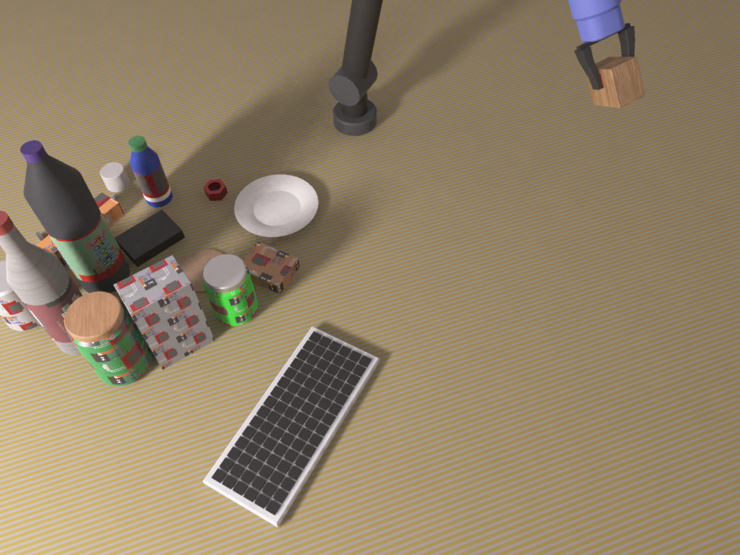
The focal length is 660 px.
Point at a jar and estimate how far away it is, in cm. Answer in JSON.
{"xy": [230, 290], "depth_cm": 104.4}
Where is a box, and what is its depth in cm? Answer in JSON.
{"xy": [149, 238], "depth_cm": 121.6}
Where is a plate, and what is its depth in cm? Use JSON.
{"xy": [276, 205], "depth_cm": 128.4}
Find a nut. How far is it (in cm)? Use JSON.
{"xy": [213, 186], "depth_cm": 131.0}
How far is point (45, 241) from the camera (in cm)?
119.9
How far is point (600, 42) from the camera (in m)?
1.579
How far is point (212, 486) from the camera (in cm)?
95.4
